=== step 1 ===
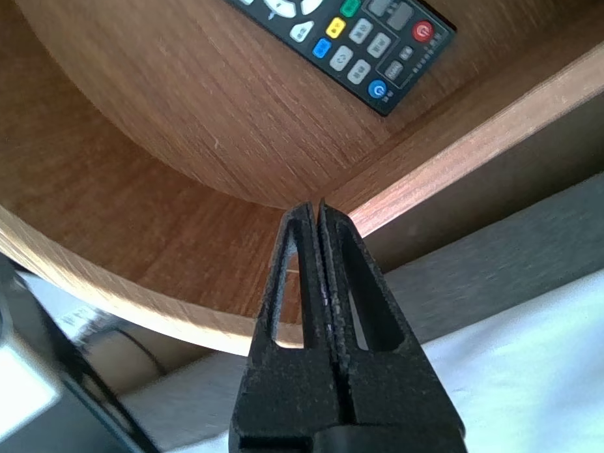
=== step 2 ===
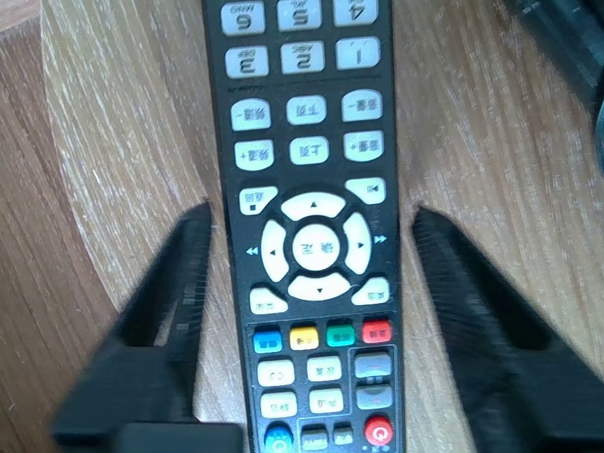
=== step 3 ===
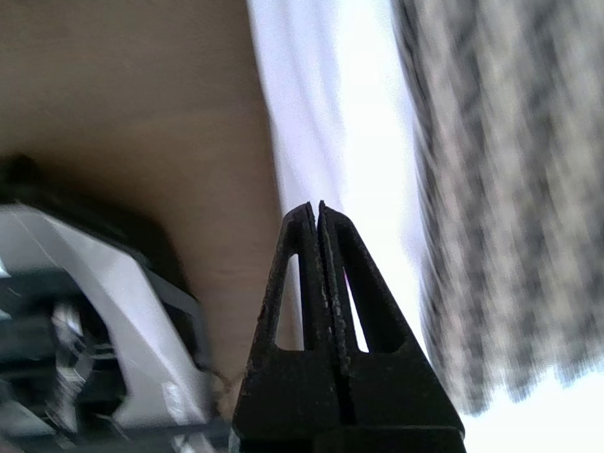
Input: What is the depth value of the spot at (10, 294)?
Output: About 58.3 cm from the camera.
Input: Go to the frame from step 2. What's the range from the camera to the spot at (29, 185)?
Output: Its depth is about 22.3 cm.
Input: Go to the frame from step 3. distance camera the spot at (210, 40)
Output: Maybe 67.6 cm.
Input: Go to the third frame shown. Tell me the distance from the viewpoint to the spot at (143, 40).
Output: 65.7 cm, roughly.
